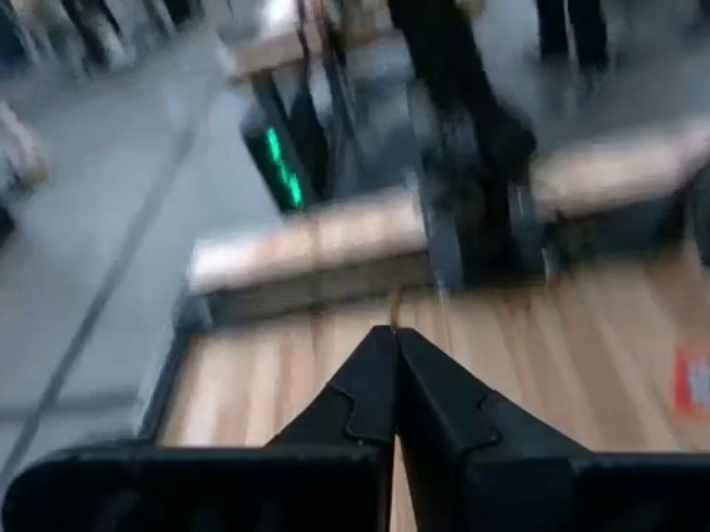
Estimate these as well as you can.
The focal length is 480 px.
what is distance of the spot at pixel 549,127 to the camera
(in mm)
2131 mm.
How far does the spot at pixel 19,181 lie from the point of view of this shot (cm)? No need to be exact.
360 cm.
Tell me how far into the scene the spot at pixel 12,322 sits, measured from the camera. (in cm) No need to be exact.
240 cm.
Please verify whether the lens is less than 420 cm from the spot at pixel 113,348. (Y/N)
Y.
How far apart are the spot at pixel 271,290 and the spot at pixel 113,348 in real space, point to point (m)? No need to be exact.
1.73 m.
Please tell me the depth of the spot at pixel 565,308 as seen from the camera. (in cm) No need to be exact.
45 cm.
